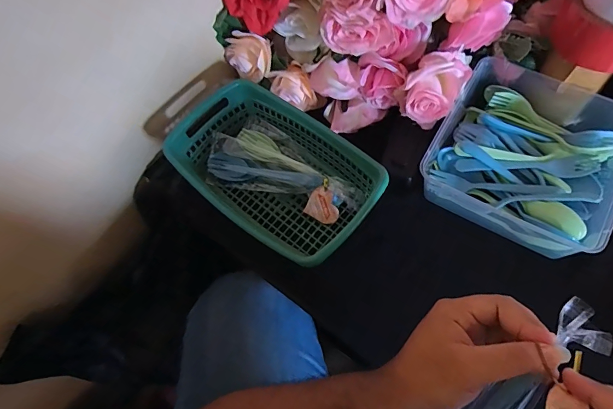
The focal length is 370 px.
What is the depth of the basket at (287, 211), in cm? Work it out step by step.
Edges: (191, 111), (355, 228)
Physical size ≈ 24.3 cm
Size in the image = sqrt((355 - 191)^2 + (228 - 111)^2) = 201 px
Distance from the camera = focal length * physical size / size in the image = 370 * 24.3 / 201 = 44.7 cm
